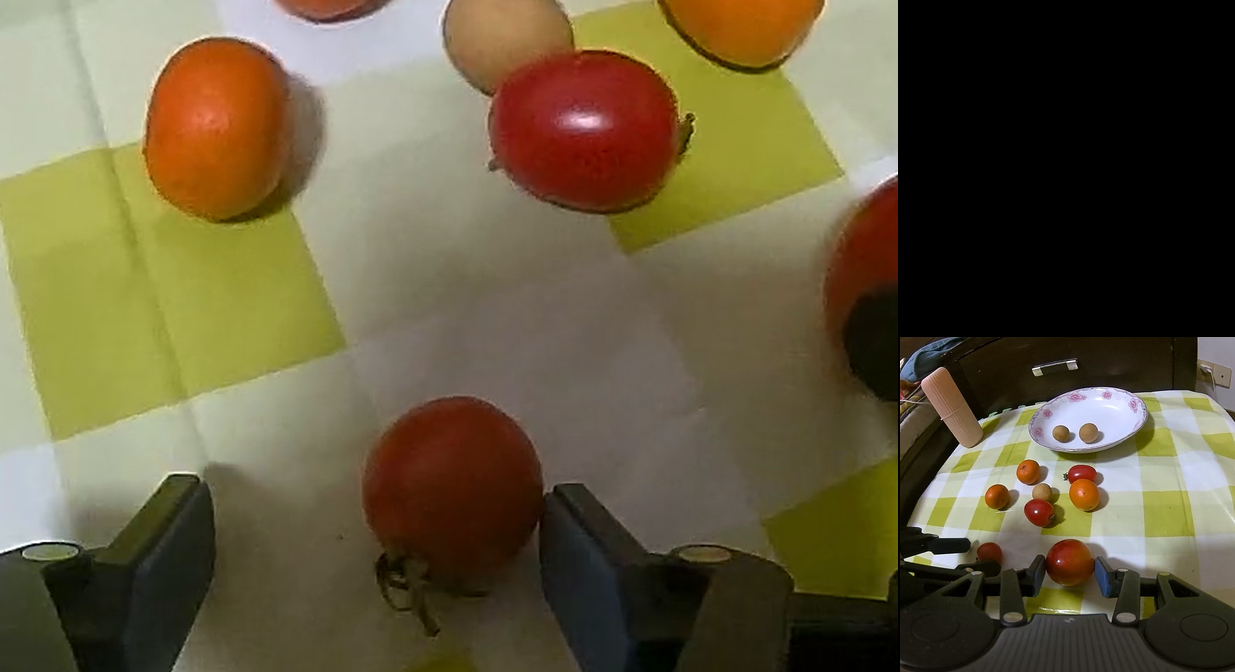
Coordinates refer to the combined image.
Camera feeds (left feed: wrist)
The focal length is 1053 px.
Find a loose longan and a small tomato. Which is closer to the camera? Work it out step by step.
Loose longan: pixel (507, 31), depth ≈ 20.0 cm
Small tomato: pixel (451, 489), depth ≈ 15.6 cm
Depths: 15.6 < 20.0
Closer to the camera: small tomato
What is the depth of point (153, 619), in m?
0.114
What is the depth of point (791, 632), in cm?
8.7
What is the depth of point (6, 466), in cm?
17.6
